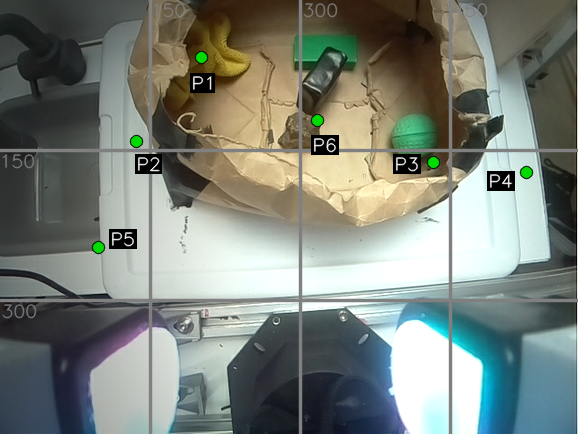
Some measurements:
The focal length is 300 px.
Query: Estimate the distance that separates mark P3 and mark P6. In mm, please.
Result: 112
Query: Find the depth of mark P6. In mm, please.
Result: 278
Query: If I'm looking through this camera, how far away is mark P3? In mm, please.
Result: 266
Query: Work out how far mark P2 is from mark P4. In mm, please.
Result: 393
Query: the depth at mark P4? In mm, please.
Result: 277
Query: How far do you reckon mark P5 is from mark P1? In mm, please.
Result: 210
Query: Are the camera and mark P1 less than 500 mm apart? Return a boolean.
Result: True
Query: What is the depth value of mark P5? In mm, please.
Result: 295
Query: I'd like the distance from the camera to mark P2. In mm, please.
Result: 296
